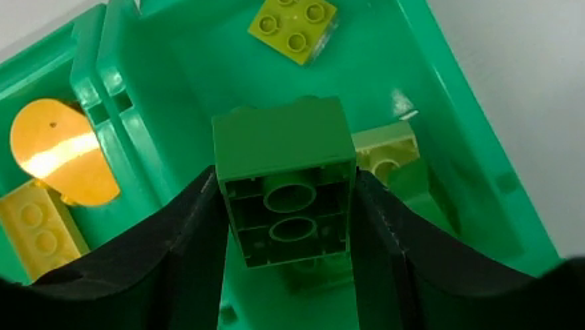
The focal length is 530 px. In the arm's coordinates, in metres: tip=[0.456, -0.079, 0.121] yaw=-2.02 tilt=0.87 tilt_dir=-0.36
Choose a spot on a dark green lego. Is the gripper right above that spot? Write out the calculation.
Dark green lego: pixel (285, 177)
Going straight down, the gripper lands at: (288, 180)
Offset right in the picture: about 0.001 m
Offset up in the picture: about 0.004 m
Picture right, in the arm's axes = (cos(yaw), sin(yaw)) = (cos(-2.02), sin(-2.02)) = (-0.434, -0.901)
Picture up, in the arm's axes = (-sin(yaw), cos(yaw)) = (0.901, -0.434)
Move = offset right * picture right + offset up * picture up = 0.001 * (-0.434, -0.901) + 0.004 * (0.901, -0.434) = (0.003, -0.003) m
Target = tip + move = (0.456, -0.079) + (0.003, -0.003) = (0.459, -0.082) m
Length of the move = sqrt(0.003^2 + (-0.003)^2) = 0.004 m
Lined up (within 0.02 m)? 0.004 < 0.02, so yes
